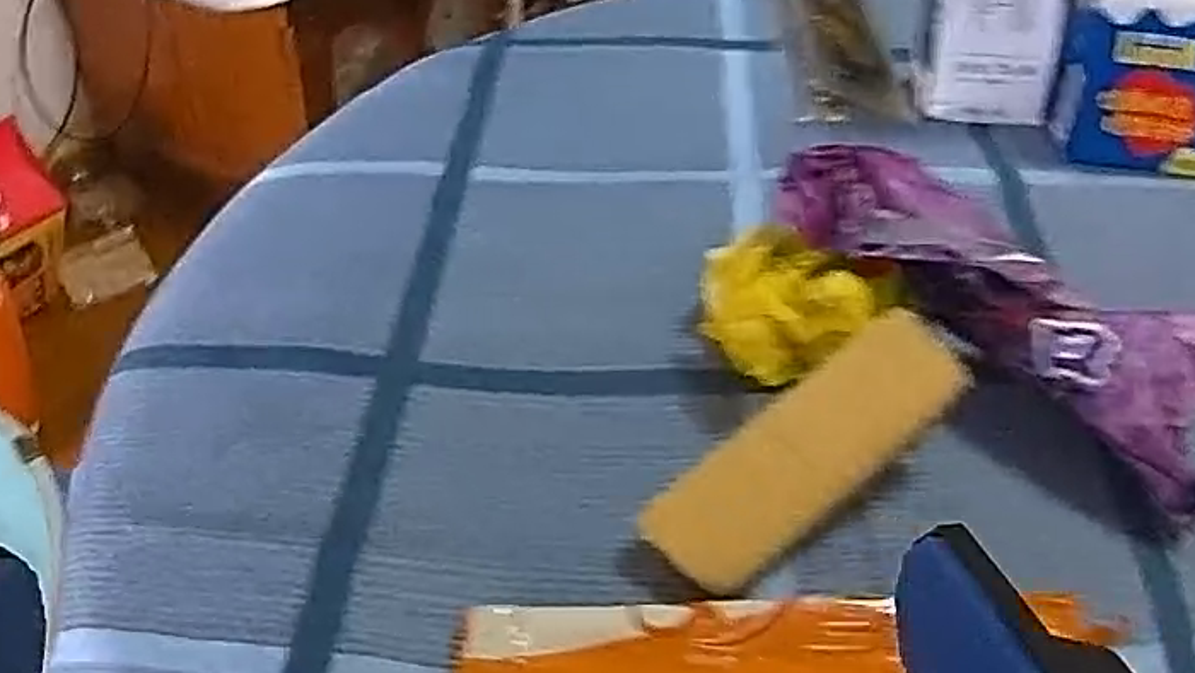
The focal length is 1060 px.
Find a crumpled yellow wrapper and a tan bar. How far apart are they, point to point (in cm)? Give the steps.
Crumpled yellow wrapper: pixel (774, 301), depth ≈ 27.1 cm
Tan bar: pixel (808, 455), depth ≈ 24.0 cm
Gap in the image plane ≈ 3.5 cm
Depth gap = 27.1 - 24.0 = 3.1 cm
Total distance = √(gap in the image plane² + depth gap²) = √(3.5² + 3.1²) = 4.7 cm
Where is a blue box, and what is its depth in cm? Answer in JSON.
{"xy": [1149, 96], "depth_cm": 34.8}
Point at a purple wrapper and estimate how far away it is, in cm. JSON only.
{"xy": [1038, 318], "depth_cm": 25.2}
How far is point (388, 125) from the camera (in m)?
0.418
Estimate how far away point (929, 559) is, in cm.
10.1
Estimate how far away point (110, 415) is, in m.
0.299
